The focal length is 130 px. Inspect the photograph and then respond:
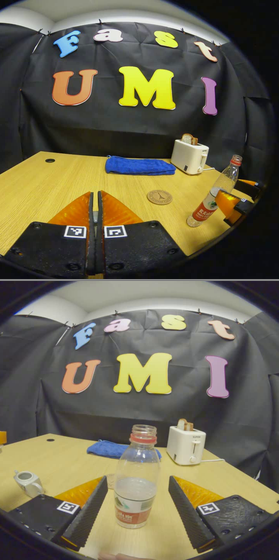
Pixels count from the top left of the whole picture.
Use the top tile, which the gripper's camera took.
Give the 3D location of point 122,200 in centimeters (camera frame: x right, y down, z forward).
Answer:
(-3.8, 21.0, 33.9)

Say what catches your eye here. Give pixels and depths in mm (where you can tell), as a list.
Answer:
- water bottle [214,194]
- blue towel [138,166]: 564 mm

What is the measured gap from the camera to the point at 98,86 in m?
0.66

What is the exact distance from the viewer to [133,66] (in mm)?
678

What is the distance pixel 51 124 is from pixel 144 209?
71.7 centimetres

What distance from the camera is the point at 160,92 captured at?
2.338 ft

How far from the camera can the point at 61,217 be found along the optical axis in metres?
0.07

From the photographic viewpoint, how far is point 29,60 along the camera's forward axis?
500 mm

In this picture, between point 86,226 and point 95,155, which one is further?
point 95,155

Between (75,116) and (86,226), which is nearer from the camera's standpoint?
(86,226)

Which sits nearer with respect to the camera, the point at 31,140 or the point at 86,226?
the point at 86,226

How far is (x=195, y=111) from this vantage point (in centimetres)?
76.1

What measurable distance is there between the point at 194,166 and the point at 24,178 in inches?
29.71

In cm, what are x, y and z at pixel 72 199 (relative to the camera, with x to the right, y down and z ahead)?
(-17.7, 20.4, 28.2)

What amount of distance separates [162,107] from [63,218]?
2.447ft

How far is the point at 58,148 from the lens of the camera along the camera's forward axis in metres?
0.65

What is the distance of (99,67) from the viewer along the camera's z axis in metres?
0.66

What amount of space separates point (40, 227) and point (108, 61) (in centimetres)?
91.8
